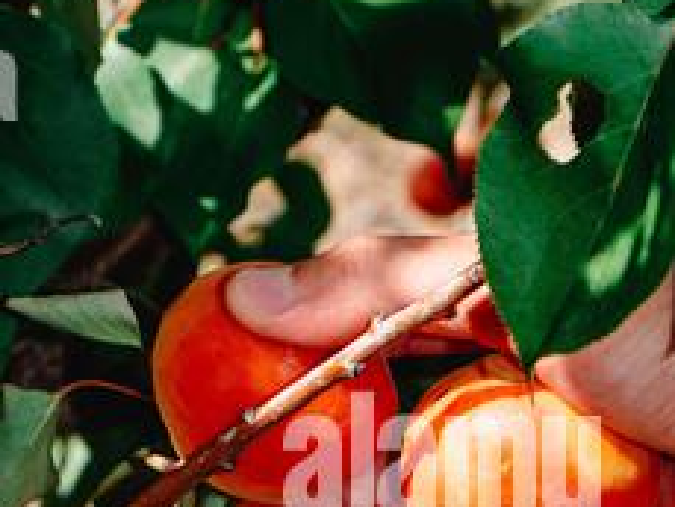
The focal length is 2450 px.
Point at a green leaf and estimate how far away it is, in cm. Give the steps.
Position in the image: (608, 181)
Endpoints: (532, 361), (638, 10)
Span in the image = sqrt((638 - 532)^2 + (361 - 10)^2) = 367 px
Actual span ≈ 6.7 cm
Distance from the camera = focal length * actual span / span in the image = 2450 * 6.7 / 367 = 44.7 cm
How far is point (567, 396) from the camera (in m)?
0.549
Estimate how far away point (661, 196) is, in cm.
44.6
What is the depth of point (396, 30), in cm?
65.8
